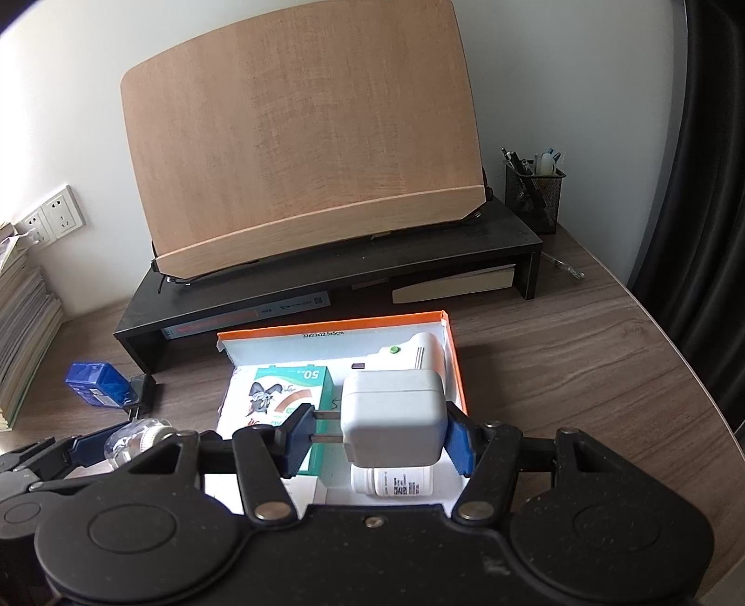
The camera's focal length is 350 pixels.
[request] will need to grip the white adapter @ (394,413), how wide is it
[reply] Roughly 3.6 cm.
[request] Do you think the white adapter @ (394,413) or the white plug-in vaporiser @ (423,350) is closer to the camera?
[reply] The white adapter.
